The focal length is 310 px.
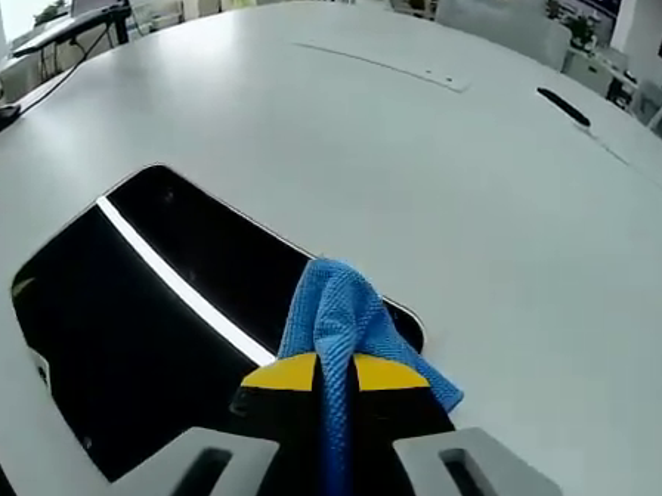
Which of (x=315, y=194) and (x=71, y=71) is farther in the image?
(x=71, y=71)

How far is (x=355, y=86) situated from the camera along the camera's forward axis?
0.327 m

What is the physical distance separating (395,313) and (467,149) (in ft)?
0.623

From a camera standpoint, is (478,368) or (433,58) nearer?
(478,368)

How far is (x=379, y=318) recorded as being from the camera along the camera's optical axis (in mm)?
126

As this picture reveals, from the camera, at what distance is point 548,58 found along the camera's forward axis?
0.685m

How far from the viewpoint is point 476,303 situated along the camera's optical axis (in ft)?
0.525

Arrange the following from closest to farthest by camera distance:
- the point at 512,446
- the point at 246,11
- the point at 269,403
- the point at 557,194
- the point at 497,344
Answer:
the point at 269,403 → the point at 512,446 → the point at 497,344 → the point at 557,194 → the point at 246,11

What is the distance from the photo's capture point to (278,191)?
204 mm

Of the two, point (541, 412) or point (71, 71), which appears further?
point (71, 71)

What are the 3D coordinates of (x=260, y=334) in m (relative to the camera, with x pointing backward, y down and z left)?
(-0.138, 0.041, 0.032)

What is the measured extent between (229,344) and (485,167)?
0.242m

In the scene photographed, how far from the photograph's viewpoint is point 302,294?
0.133m

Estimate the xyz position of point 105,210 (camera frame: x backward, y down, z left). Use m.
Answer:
(-0.177, -0.023, 0.158)

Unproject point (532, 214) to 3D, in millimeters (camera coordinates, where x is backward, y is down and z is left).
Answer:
(-211, -22, -162)

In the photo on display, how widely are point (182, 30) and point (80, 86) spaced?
13.19 inches

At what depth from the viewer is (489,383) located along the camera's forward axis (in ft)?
0.431

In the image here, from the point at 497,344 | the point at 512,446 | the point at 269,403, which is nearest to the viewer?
the point at 269,403

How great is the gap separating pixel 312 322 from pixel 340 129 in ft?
0.633

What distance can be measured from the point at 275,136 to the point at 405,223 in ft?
0.436

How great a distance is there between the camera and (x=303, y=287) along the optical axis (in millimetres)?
135

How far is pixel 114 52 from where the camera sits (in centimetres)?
47.1

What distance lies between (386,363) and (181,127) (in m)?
0.266
